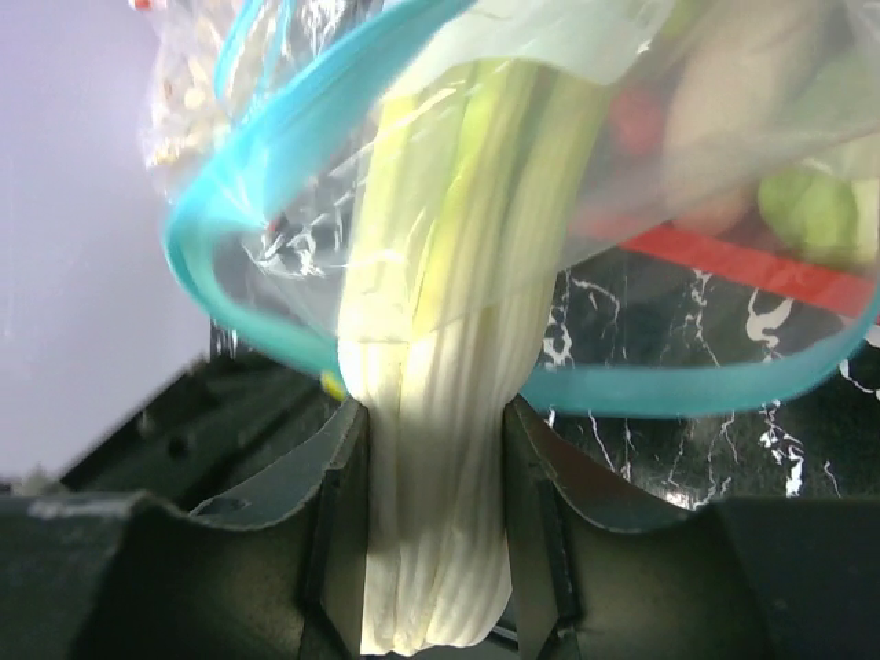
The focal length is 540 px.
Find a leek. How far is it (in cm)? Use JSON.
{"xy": [477, 164], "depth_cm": 11.5}
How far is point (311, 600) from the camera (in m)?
0.07
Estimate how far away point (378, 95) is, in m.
0.12
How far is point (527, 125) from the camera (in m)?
0.12
